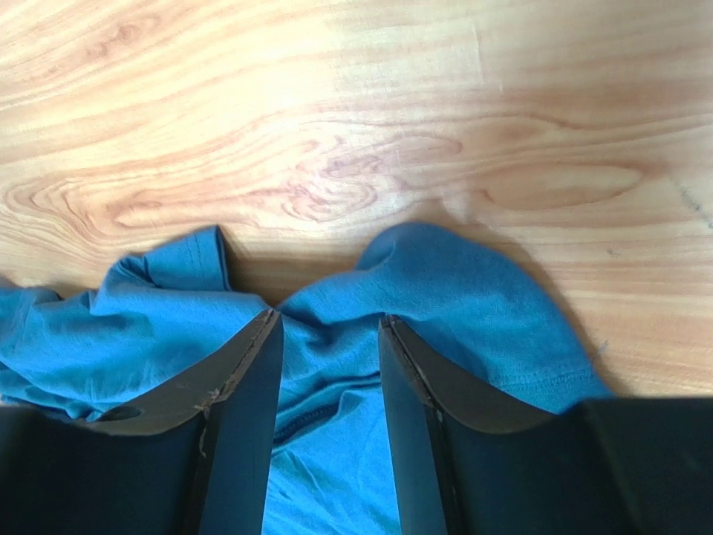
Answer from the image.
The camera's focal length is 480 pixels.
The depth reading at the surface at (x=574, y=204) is fifteen centimetres.
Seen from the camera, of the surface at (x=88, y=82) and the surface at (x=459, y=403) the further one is the surface at (x=88, y=82).
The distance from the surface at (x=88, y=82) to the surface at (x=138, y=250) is nine centimetres.
